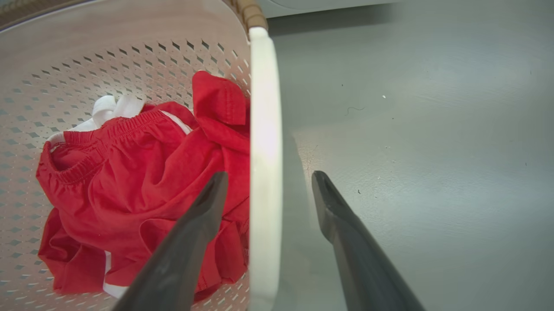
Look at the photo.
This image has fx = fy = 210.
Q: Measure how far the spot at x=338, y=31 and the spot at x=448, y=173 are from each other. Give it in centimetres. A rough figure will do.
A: About 19 centimetres apart.
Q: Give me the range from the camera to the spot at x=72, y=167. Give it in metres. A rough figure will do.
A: It's roughly 0.20 metres from the lens.
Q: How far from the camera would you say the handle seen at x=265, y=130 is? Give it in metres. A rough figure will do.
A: The handle seen at x=265, y=130 sits about 0.07 metres away.
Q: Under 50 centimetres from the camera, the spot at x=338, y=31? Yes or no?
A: yes
